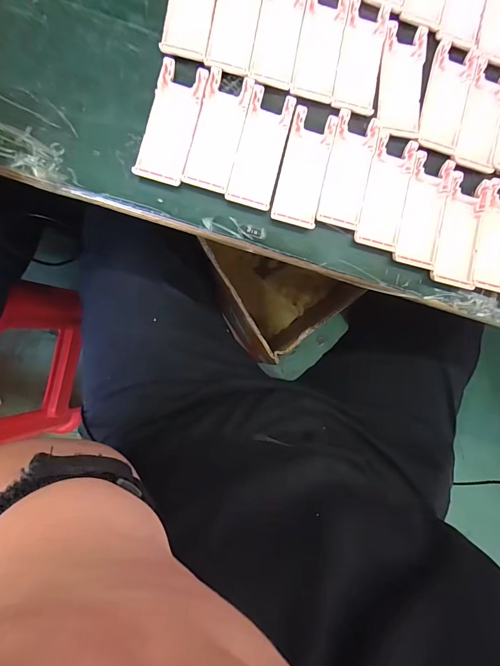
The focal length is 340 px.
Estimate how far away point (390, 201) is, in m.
0.313
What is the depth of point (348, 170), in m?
0.309
